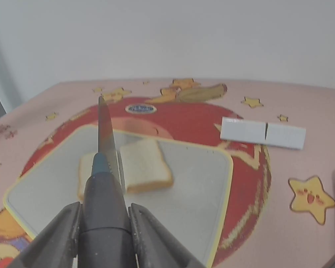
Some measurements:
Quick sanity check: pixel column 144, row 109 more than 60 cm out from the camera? no
